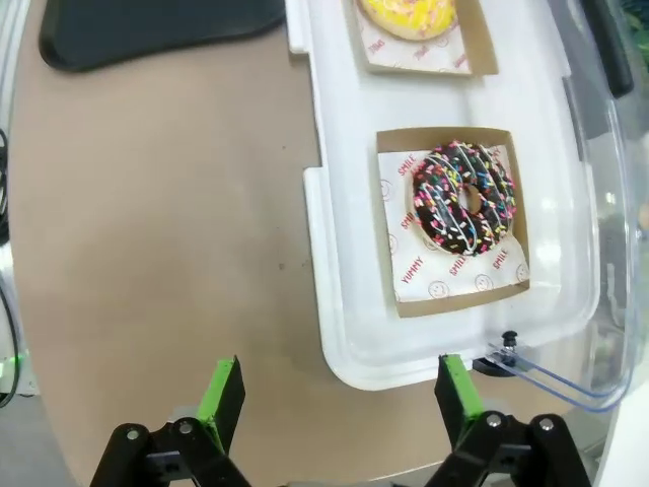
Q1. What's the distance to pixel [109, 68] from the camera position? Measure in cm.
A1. approx. 28.0 cm

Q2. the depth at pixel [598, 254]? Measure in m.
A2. approx. 0.304 m

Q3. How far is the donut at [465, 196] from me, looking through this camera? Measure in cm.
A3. approx. 26.4 cm

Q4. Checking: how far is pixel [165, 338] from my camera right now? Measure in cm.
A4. approx. 29.4 cm

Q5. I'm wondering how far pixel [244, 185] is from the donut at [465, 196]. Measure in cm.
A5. approx. 17.4 cm

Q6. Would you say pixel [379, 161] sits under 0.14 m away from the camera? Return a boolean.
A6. false

